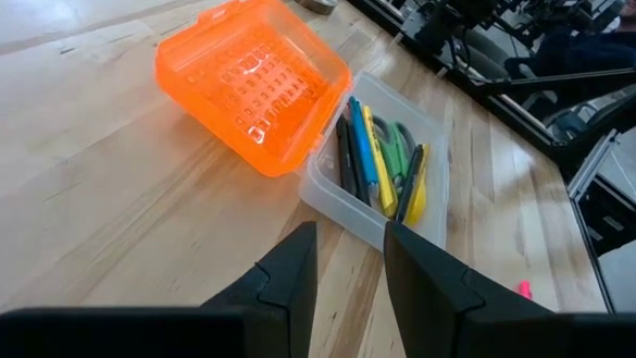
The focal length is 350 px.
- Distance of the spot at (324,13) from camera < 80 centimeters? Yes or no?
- Yes
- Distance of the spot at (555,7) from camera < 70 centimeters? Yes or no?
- No
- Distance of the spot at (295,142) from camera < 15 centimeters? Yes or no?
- No
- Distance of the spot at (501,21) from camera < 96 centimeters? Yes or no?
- No
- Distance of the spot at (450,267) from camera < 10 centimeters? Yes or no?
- Yes
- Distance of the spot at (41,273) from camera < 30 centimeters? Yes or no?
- Yes
